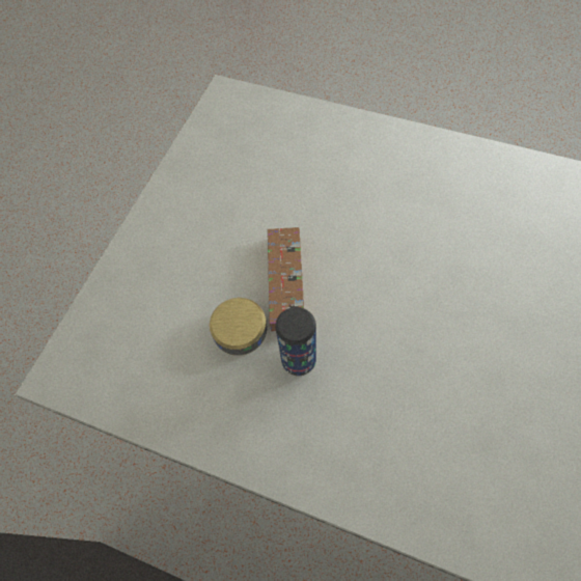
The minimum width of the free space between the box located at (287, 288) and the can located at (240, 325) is 6 mm.
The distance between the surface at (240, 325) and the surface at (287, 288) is 94 mm.
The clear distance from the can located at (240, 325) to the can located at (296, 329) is 35 mm.
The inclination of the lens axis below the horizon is 62°.
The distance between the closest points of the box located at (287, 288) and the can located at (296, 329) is 22 mm.
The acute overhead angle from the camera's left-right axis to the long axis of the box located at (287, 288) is 88°.
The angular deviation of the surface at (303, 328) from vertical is 90°.
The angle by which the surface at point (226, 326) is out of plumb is 90°.
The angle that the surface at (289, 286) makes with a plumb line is 90°.
